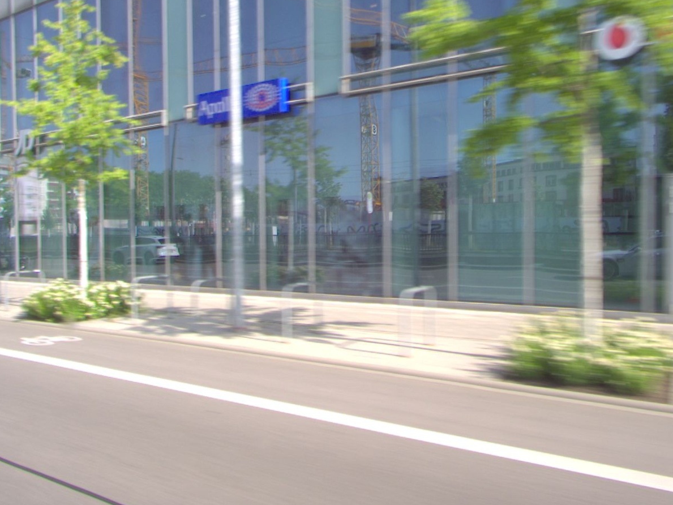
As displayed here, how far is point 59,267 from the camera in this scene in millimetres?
20894

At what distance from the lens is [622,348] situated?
640 centimetres

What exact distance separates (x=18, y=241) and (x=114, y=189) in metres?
4.62

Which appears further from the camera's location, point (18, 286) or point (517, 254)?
point (517, 254)

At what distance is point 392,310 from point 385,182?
270cm

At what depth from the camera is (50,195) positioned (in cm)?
2108

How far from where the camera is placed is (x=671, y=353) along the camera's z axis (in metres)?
6.47

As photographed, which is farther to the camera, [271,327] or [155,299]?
[155,299]

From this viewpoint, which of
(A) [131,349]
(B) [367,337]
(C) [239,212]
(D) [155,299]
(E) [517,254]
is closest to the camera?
(A) [131,349]

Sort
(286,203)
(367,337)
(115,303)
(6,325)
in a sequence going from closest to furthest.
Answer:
(367,337), (6,325), (115,303), (286,203)

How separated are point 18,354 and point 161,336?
6.79ft

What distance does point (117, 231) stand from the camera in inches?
688

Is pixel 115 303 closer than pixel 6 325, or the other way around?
pixel 6 325

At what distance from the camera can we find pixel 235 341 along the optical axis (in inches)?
341

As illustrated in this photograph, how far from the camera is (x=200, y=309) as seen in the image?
1207cm

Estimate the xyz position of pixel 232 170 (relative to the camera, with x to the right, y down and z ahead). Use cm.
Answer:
(-176, -135, 944)

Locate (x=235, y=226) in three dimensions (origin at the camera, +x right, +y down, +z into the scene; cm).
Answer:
(-169, -42, 939)

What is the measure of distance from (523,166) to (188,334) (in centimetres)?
674

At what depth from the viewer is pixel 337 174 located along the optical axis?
1806 cm

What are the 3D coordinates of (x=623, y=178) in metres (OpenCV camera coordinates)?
(6.10, -1.51, 11.66)

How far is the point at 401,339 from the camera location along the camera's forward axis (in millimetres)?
8632

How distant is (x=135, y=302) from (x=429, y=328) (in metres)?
6.66

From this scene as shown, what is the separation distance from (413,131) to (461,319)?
275 inches
